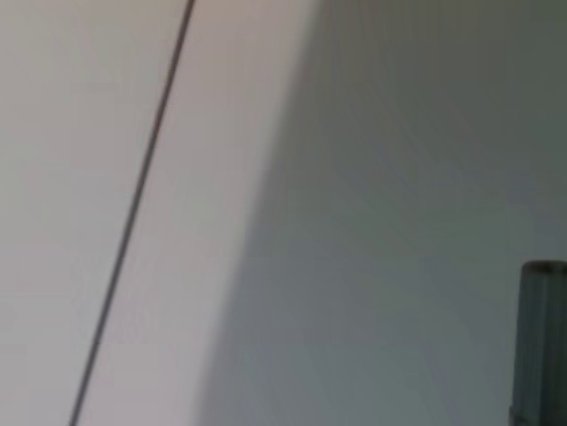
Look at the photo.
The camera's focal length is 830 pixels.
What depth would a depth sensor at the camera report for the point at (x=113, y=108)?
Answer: From the viewpoint of this photo, the point at (x=113, y=108) is 0.386 metres away.
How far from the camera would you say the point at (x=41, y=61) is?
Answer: The point at (x=41, y=61) appears at a camera distance of 0.400 metres.
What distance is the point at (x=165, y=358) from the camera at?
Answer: From the viewpoint of this photo, the point at (x=165, y=358) is 0.377 metres away.
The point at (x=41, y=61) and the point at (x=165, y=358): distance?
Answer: In the real scene, the point at (x=41, y=61) and the point at (x=165, y=358) are separated by 0.151 metres, point to point.
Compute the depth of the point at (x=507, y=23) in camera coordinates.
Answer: The point at (x=507, y=23) has a depth from the camera of 0.320 metres.
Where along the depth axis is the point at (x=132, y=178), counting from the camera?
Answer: The point at (x=132, y=178) has a depth from the camera of 0.382 metres.
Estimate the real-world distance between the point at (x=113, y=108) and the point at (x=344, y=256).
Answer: A straight line from the point at (x=113, y=108) to the point at (x=344, y=256) would be 0.129 metres long.
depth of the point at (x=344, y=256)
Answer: The distance between the camera and the point at (x=344, y=256) comes out to 0.345 metres.
